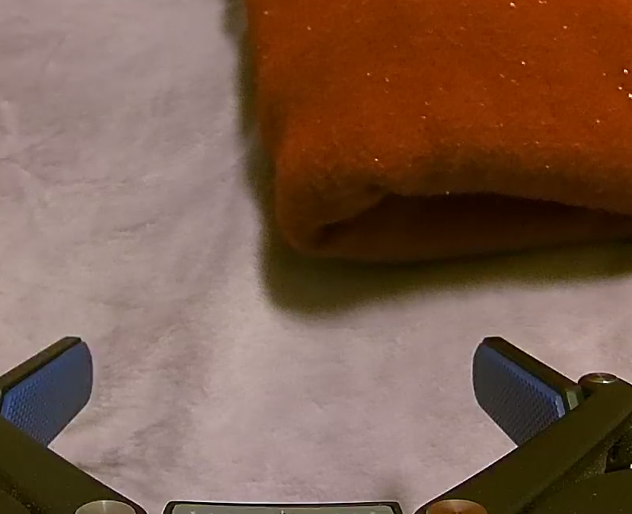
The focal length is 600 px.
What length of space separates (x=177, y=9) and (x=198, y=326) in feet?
0.668

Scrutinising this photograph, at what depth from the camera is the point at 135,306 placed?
0.238 m

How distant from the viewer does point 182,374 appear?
8.91 inches

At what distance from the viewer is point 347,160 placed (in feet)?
0.657

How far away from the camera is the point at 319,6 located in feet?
0.734

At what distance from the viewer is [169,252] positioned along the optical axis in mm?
252

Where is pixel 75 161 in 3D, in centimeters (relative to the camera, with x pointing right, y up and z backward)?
(-11.7, 4.5, -27.1)

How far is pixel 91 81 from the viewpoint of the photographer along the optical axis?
0.977ft

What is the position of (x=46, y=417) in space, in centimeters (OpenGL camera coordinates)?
(-5.3, -3.3, -10.7)

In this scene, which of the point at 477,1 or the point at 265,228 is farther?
the point at 265,228

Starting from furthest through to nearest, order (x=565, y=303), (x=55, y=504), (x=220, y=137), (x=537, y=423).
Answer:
1. (x=220, y=137)
2. (x=565, y=303)
3. (x=537, y=423)
4. (x=55, y=504)

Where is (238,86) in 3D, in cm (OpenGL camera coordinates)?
(-4.0, 8.9, -30.2)

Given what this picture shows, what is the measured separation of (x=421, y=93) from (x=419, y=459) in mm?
134

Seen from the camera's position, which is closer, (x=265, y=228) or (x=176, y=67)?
(x=265, y=228)

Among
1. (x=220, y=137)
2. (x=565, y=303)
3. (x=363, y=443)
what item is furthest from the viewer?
(x=220, y=137)

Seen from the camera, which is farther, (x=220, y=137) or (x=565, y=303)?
(x=220, y=137)

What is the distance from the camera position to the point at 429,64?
20.6 centimetres

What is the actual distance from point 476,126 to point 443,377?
9.8 cm

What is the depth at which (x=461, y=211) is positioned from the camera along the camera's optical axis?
0.229m

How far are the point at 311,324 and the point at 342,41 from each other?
11.1 centimetres

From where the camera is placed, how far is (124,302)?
23.9 centimetres

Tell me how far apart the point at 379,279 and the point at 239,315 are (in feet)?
0.198

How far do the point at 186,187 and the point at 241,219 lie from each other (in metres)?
0.031
